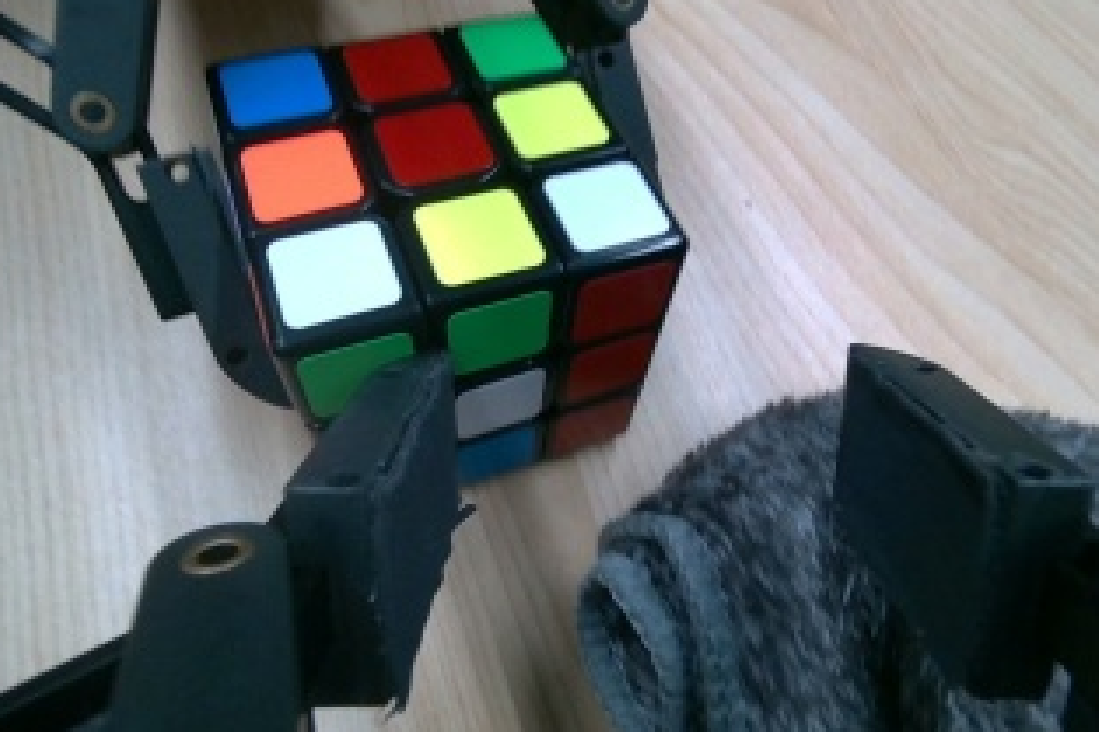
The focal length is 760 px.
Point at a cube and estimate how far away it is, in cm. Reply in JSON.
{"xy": [453, 222], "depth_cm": 10.5}
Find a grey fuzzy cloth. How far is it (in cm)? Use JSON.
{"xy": [757, 663], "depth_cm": 10.3}
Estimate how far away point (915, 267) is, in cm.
18.6
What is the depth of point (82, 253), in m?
0.158
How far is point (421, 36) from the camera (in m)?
0.122
